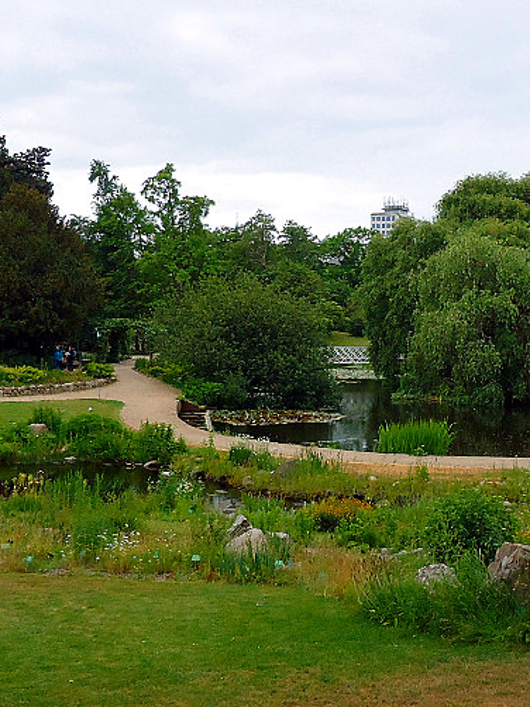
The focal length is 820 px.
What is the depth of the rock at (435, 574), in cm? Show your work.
Endpoints: (415, 577), (455, 572)
True span ≈ 33.9 cm
Apparent span = sqrt((455 - 415)^2 + (577 - 572)^2) = 40 px
Depth = focal length * true span / apparent span = 820 * 33.9 / 40 = 695.0 cm
